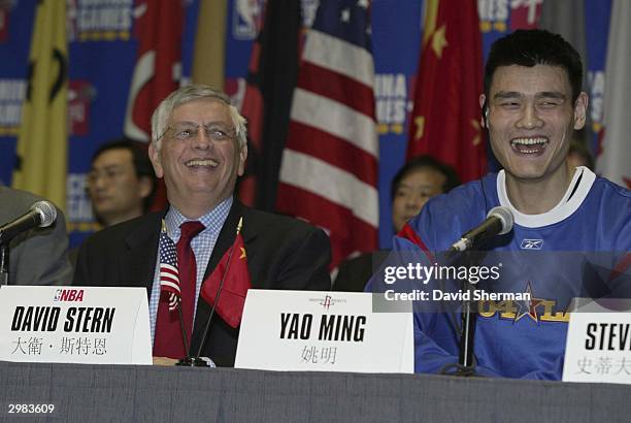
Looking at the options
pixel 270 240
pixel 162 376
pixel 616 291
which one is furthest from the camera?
pixel 270 240

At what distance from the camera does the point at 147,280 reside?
650cm

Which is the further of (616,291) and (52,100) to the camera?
(52,100)

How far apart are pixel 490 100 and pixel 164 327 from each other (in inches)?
46.1

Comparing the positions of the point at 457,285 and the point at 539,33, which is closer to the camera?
the point at 457,285

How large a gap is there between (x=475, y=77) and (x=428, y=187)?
929 mm

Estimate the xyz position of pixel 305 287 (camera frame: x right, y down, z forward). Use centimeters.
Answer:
(-3, 24, 643)

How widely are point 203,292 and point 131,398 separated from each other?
4.19ft

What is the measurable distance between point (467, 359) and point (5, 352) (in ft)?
3.55

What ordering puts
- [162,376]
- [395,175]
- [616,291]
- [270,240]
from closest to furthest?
1. [162,376]
2. [616,291]
3. [270,240]
4. [395,175]

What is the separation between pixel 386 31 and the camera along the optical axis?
37.2 ft

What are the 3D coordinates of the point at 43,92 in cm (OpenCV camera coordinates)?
(-156, -68, 1169)

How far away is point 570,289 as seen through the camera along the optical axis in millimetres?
5379

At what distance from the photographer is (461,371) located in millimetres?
4402

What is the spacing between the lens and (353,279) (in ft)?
31.2

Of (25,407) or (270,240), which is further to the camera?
(270,240)

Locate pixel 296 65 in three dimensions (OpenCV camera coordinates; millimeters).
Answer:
(-104, -792, 11070)

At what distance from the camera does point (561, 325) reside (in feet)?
16.9

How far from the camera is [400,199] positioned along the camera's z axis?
981 cm

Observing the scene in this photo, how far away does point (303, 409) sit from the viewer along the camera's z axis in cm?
423

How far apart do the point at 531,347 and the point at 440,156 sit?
17.1 feet

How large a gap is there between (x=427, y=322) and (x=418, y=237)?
0.31 meters

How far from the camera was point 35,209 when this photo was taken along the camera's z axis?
212 inches
